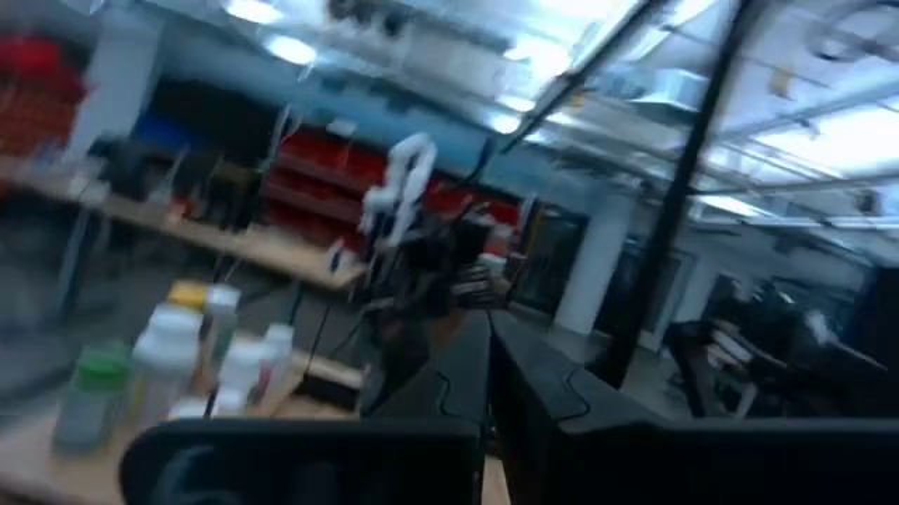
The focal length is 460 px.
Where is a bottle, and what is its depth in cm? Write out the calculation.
Position in the image: (89, 414)
Opposite edges: (76, 452), (108, 352)
Size in pixels = sqrt((108 - 76)^2 + (452 - 352)^2) = 105 px
True size: about 10.0 cm
Distance = focal length * true size / size in pixels = 460 * 10.0 / 105 = 43.8 cm
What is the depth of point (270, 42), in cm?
458.2
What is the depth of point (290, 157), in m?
4.788
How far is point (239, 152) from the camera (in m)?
4.776
